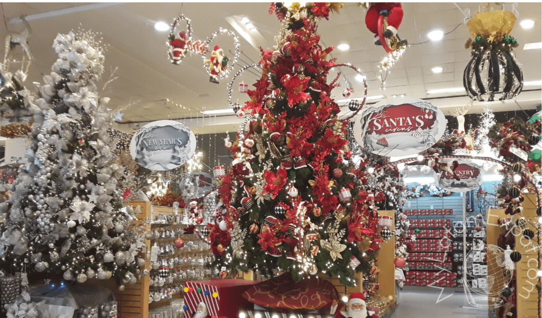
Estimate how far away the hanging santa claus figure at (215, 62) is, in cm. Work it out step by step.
Edge pixels: (226, 56), (209, 81)
Physical size: about 28.2 cm
Apparent size = sqrt((226 - 209)^2 + (81 - 56)^2) = 30 px
Focal length: about 430 px
Distance from the camera = focal length * physical size / apparent size = 430 * 28.2 / 30 = 404.2 cm
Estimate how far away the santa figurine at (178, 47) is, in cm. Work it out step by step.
Edge pixels: (180, 31), (178, 64)
Physical size: about 31.3 cm
Apparent size = sqrt((180 - 178)^2 + (64 - 31)^2) = 33 px
Distance from the camera = focal length * physical size / apparent size = 430 * 31.3 / 33 = 407.8 cm
